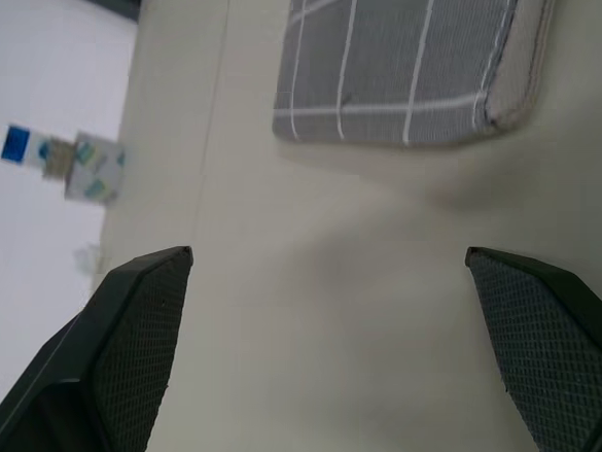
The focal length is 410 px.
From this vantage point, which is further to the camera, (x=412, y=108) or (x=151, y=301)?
(x=412, y=108)

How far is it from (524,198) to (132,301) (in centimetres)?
8.4

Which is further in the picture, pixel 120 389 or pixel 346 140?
pixel 346 140

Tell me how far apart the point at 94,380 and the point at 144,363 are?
0.01 m

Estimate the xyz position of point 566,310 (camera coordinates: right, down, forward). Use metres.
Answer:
(0.043, 0.014, 0.066)

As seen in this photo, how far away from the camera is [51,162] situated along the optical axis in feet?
1.58

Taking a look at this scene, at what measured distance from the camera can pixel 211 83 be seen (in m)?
0.29

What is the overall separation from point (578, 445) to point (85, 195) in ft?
1.80

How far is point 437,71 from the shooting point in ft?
0.34

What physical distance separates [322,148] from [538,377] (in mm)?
113

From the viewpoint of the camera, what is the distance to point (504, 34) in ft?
0.30

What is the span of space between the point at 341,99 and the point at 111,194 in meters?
0.46

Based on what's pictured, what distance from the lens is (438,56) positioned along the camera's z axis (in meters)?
0.11

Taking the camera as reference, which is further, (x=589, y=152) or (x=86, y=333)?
(x=589, y=152)

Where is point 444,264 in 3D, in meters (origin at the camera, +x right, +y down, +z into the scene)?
(0.037, 0.010, 0.105)

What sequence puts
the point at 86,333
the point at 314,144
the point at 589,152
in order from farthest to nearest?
the point at 314,144 > the point at 589,152 > the point at 86,333

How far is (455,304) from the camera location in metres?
0.10

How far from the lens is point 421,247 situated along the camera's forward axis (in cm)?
11.2

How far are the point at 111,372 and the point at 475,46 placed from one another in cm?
10.2

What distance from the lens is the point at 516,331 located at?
0.261 ft

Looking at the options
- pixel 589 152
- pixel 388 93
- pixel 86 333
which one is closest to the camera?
pixel 86 333

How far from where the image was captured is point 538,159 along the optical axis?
91 millimetres

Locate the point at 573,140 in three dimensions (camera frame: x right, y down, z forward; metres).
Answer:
(0.057, -0.018, 0.086)
